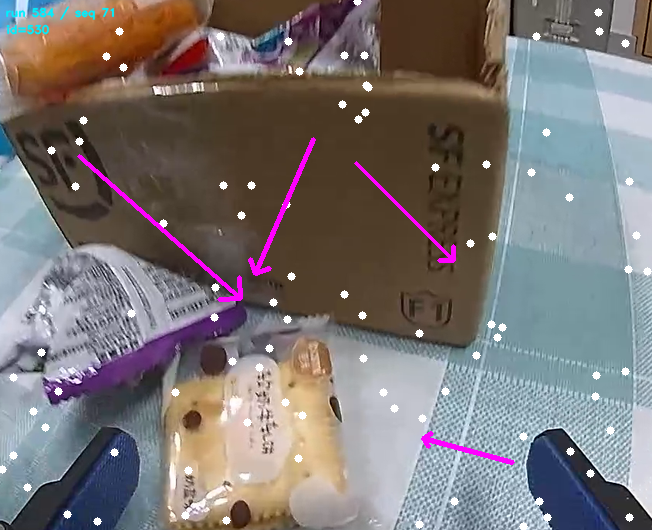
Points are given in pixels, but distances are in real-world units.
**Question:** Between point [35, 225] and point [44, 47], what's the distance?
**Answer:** 18.7 centimetres

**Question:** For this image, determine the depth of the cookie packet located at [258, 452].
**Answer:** 13.5 centimetres

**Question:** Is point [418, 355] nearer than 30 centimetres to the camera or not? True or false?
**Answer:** True

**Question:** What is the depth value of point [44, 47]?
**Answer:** 13.8 centimetres

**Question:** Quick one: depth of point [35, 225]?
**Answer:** 28.6 centimetres

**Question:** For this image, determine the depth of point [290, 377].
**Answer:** 15.4 centimetres

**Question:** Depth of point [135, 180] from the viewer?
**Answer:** 16.5 centimetres

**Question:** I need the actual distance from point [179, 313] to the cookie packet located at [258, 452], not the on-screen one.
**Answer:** 5.7 centimetres

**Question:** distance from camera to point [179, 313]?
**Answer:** 16.1 centimetres

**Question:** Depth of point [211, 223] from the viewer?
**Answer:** 16.8 centimetres

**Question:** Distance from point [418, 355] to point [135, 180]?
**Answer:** 12.5 centimetres

